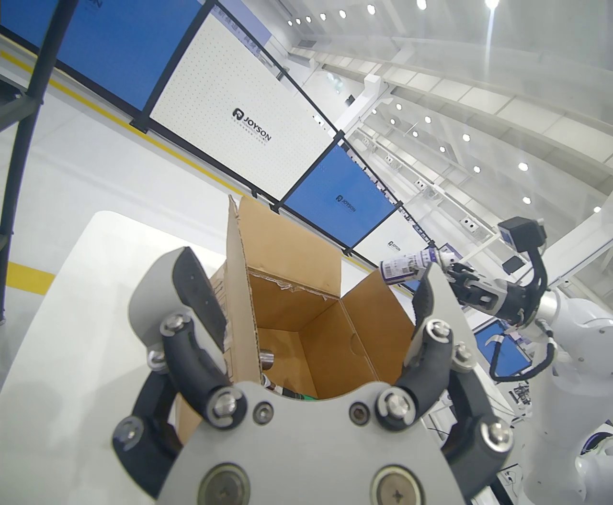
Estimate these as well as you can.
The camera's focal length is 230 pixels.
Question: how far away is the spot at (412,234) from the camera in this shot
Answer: roughly 366.3 centimetres

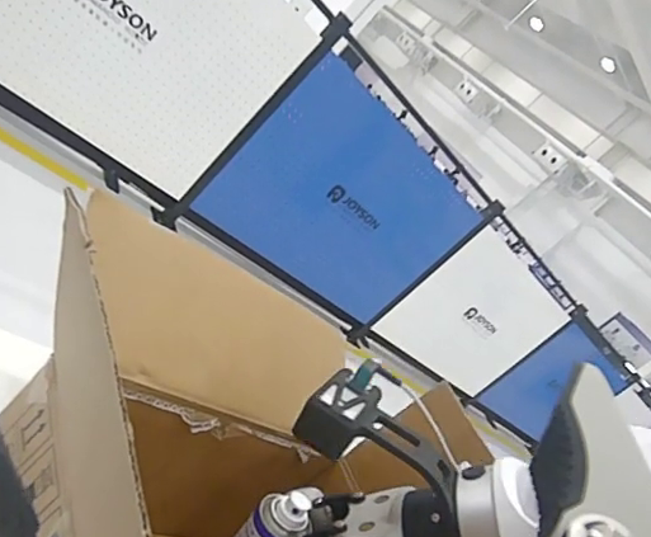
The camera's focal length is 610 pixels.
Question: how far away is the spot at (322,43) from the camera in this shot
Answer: roughly 255.8 centimetres

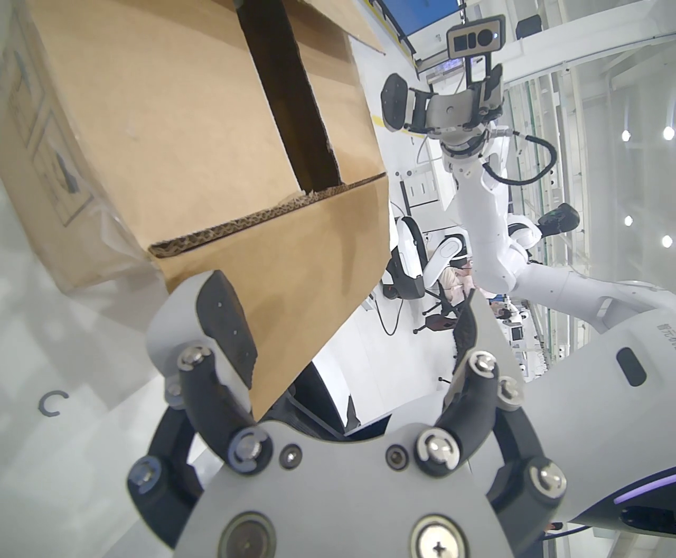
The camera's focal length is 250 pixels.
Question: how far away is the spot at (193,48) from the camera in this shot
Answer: roughly 11.3 centimetres

